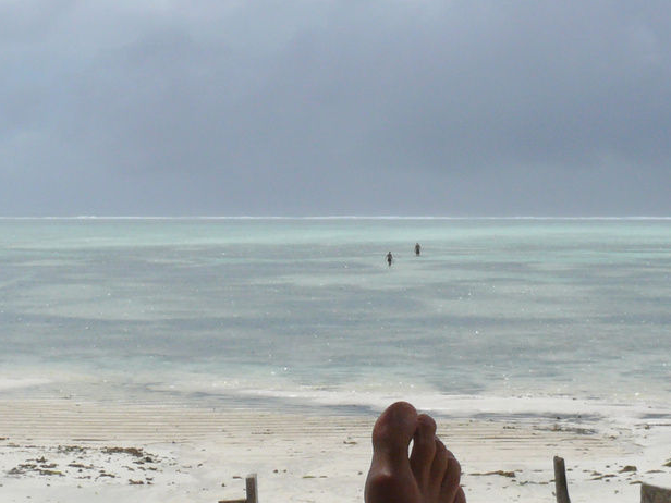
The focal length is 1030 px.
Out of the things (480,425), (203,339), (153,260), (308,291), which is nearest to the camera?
(480,425)

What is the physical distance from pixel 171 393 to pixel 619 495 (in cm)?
643

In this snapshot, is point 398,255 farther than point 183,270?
Yes

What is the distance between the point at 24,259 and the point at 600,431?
4231 cm

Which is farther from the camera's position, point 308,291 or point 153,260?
point 153,260

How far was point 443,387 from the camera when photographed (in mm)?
13430

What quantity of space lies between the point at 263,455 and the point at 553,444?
9.13 feet

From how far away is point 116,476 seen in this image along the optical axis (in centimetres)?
818

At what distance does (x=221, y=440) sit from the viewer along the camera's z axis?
9814mm

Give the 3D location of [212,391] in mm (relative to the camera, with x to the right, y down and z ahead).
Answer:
(-1576, 1788, 12992)

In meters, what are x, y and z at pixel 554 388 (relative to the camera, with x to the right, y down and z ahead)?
(2.74, 1.73, 13.44)

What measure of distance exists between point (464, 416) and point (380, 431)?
8866mm

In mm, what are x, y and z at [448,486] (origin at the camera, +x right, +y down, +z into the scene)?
(285, 610, 2724)

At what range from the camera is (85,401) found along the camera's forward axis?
12.0 m

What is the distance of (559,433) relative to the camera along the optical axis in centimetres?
1046

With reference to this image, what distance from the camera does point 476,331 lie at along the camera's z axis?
64.9 ft

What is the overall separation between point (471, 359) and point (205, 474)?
826cm

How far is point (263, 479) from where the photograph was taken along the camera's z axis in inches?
322

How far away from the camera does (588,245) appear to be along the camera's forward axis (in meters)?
72.3

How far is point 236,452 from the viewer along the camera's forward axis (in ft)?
30.4

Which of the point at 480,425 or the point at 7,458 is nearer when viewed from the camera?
the point at 7,458

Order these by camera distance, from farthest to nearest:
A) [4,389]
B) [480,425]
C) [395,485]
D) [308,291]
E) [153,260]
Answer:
1. [153,260]
2. [308,291]
3. [4,389]
4. [480,425]
5. [395,485]

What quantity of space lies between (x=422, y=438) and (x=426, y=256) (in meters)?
53.3
